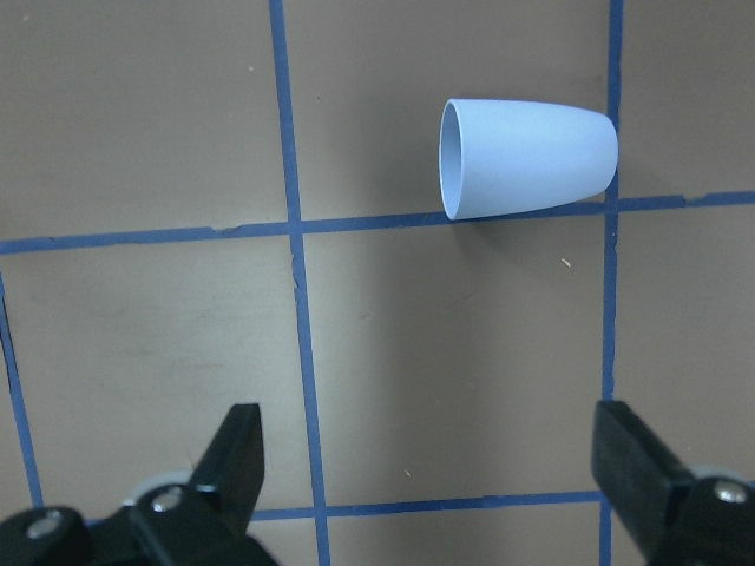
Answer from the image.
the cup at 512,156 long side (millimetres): 119
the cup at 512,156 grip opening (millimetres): 69
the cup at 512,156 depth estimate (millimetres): 337
